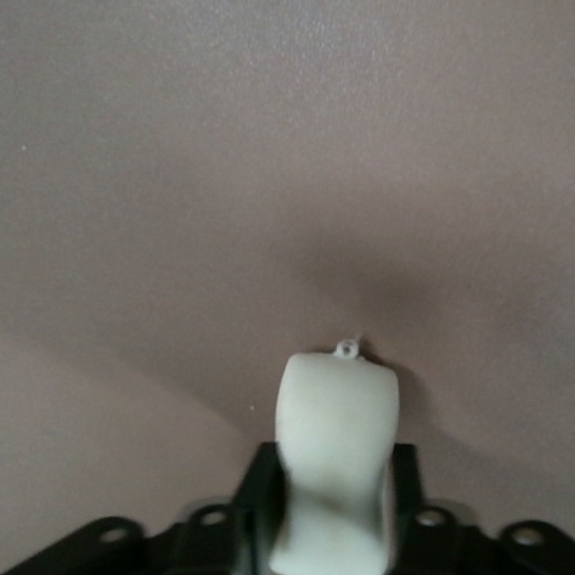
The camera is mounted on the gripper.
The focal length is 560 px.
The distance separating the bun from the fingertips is 2 cm.
